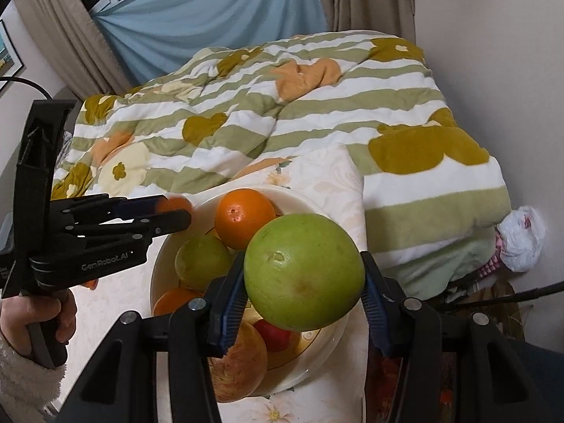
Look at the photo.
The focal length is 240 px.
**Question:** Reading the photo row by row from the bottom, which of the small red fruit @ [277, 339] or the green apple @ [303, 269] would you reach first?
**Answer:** the small red fruit

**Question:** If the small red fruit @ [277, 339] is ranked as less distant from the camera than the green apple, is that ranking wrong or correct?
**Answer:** wrong

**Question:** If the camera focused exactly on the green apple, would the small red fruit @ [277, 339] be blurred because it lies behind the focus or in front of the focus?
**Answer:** behind the focus

